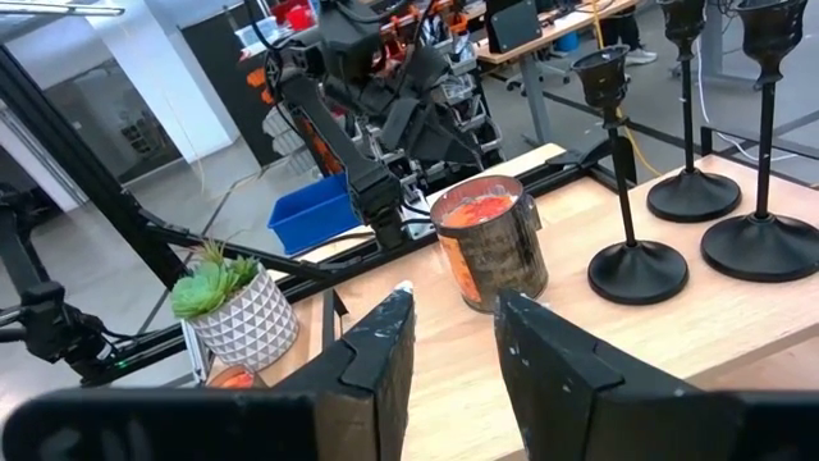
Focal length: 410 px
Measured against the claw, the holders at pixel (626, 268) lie right.
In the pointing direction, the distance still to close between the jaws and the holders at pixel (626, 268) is 0.179 meters.
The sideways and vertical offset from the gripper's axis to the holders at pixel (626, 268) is 0.147 meters right and 0.074 meters down.
